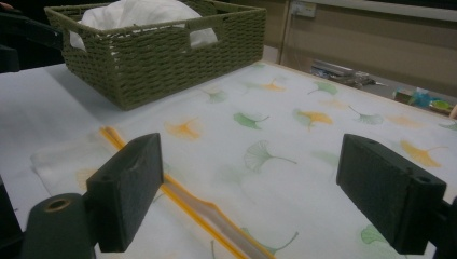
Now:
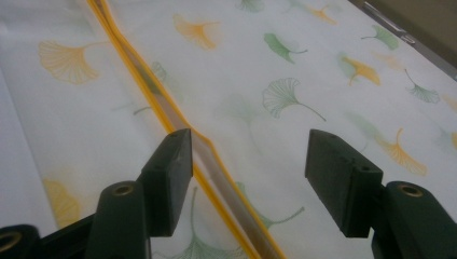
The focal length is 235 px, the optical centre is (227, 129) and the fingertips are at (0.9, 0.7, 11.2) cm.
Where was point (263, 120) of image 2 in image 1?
[249, 177]
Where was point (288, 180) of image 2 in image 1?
[281, 216]
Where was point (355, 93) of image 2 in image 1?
[314, 135]
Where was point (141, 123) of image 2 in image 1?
[161, 207]
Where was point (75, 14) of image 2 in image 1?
[95, 144]
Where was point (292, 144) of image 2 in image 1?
[277, 189]
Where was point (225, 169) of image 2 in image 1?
[231, 221]
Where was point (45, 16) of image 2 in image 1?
[75, 153]
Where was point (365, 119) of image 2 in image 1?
[328, 152]
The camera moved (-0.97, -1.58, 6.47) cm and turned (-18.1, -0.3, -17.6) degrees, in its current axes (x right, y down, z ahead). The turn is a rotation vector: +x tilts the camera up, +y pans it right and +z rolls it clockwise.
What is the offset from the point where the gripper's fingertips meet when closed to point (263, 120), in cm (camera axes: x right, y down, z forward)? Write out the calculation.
Match in image 1: (249, 177)
Lens distortion: small
Without the rotation = (249, 177) rotated by (18.1, 0.3, 17.6) degrees = (246, 108)
Parallax in x = 246 − 263 = -17 px
Pixels from centre = 246 − 227 = 19 px
Depth = (focal length × move right − pixels from centre × move ahead) / parallax = (235 × (-0.97) − 19 × 6.47) / (-17) = (-227.95 − 122.93) / (-17) = -350.88 / (-17) = 20.6 cm
Right of the camera = (x − centre x) × depth / focal length = (263 − 227) × 20.6 / 235 = 3.2 cm
Down from the camera = (y − centre y) × depth / focal length = (120 − 129) × 20.6 / 235 = -0.8 cm
Offset = (right, down, depth) − fingertips = (3.2, -0.8, 20.6) − (0.9, 0.7, 11.2) = (2.3, -1.5, 9.4) cm
Between the fingers? no
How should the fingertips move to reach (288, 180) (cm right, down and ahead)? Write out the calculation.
Match in image 1: (281, 216)
Lens distortion: small
Without the rotation = (281, 216) rotated by (18.1, 0.3, 17.6) degrees = (262, 151)
Parallax in y = 151 − 180 = -29 px
Pixels from centre = 151 − 129 = 22 px
Depth = (focal length × move down − pixels from centre × move ahead) / parallax = (235 × (-1.58) − 22 × 6.47) / (-29) = (-371.3 − 142.34) / (-29) = -513.64 / (-29) = 17.7 cm
Right of the camera = (x − centre x) × depth / focal length = (288 − 227) × 17.7 / 235 = 4.6 cm
Down from the camera = (y − centre y) × depth / focal length = (180 − 129) × 17.7 / 235 = 3.8 cm
Offset = (right, down, depth) − fingertips = (4.6, 3.8, 17.7) − (0.9, 0.7, 11.2) = (3.7, 3.1, 6.5) cm
Between the fingers? no
